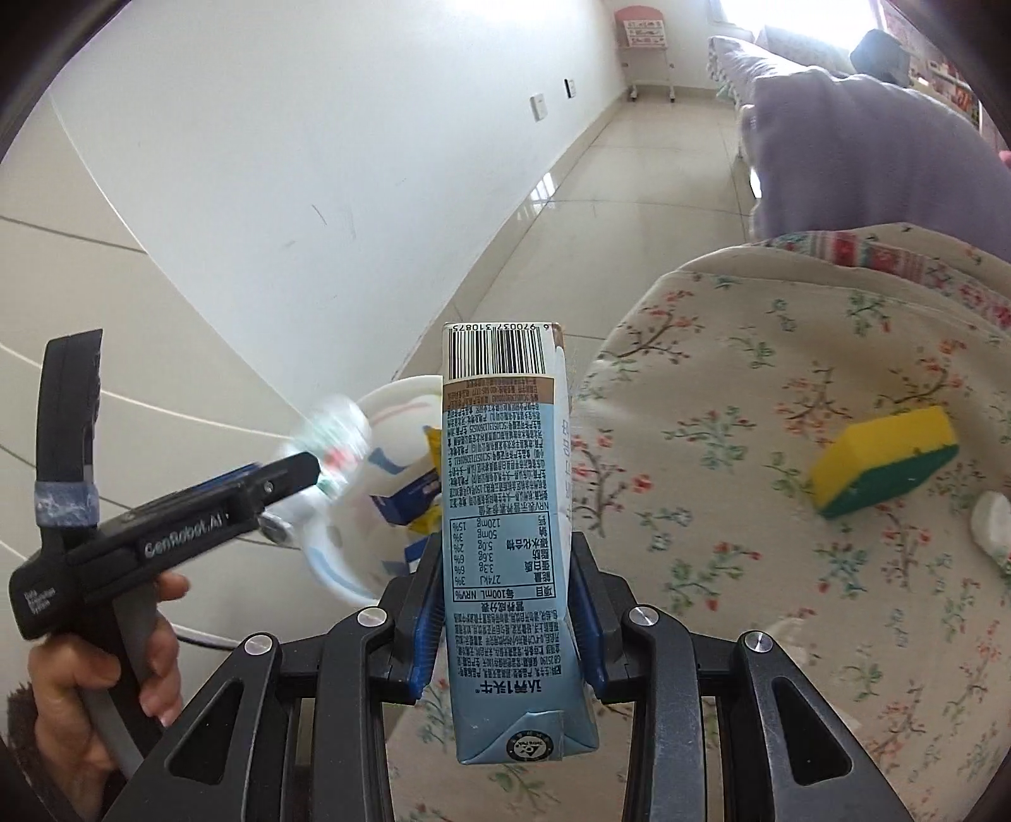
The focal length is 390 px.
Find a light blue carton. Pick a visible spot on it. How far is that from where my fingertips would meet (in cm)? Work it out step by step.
Where the fingertips would meet: at (511, 552), depth ≈ 12.9 cm
Light blue carton: at (521, 706), depth ≈ 7.8 cm
Ahead = object depth - fingertip depth = 7.8 - 12.9 = -5.1 cm
Right of the fingertips ≈ 0.2 cm
Down from the fingertips ≈ 2.6 cm
Straight-line distance = √(ahead² + right² + down²) = √((-5.1)² + 0.2² + 2.6²) = 5.7 cm
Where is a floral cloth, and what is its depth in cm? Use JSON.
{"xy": [707, 406], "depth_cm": 21.5}
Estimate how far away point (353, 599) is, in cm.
23.1
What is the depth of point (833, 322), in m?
0.166
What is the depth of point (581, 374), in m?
0.665
